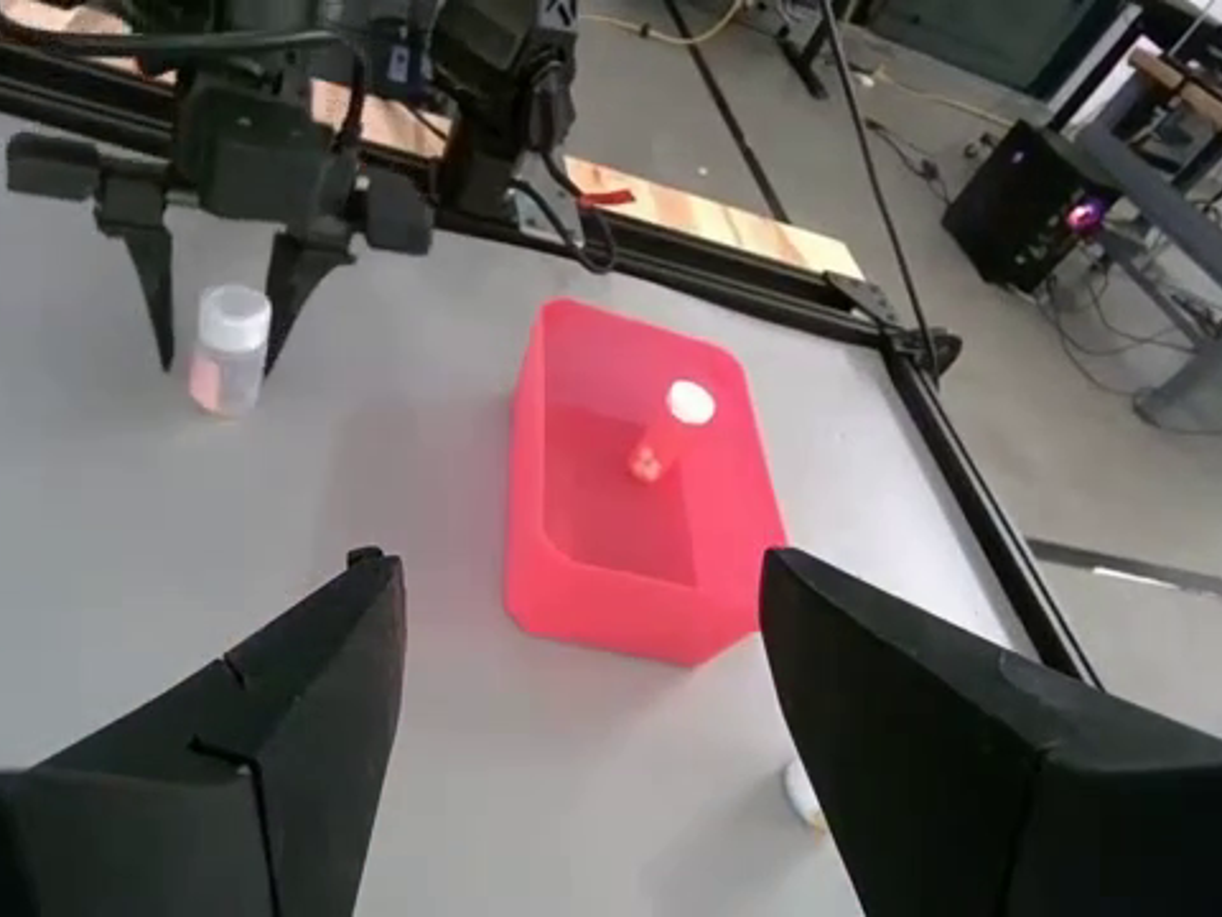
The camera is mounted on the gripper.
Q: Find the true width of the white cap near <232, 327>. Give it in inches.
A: 1.2 inches
